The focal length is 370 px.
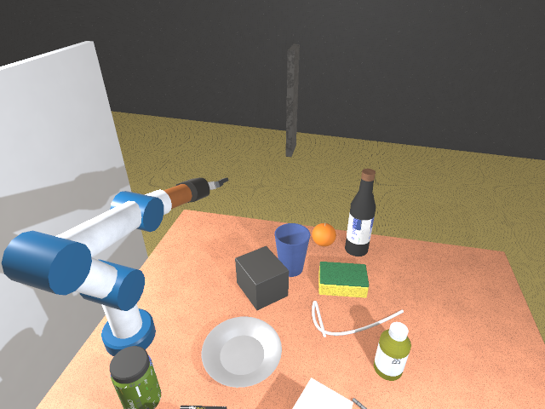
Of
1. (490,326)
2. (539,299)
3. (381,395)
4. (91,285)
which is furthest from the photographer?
(539,299)

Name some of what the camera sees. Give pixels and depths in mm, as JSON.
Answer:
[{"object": "jar", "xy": [134, 378], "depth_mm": 567}, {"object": "bottle", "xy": [361, 216], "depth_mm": 884}, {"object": "box", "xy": [261, 277], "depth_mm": 781}]

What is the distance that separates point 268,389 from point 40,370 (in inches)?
22.91

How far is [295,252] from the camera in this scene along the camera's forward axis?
0.838 metres

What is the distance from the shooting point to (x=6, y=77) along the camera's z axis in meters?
0.700

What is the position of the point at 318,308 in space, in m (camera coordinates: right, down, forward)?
(0.099, 0.225, 0.807)

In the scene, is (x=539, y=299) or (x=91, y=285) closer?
(x=91, y=285)

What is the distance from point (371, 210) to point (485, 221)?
213.0cm

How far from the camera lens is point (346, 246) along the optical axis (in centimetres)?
96.5

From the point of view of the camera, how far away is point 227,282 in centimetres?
87.9

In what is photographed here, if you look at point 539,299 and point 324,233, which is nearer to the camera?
point 324,233

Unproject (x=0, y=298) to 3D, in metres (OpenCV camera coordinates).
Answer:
(-0.545, 0.189, 0.745)

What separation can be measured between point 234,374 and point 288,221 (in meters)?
1.941

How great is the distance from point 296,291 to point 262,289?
0.351ft

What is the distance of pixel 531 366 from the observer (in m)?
0.696

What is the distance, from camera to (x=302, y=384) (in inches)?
26.35

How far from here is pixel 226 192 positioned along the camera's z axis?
9.595 ft

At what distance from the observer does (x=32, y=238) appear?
512 millimetres
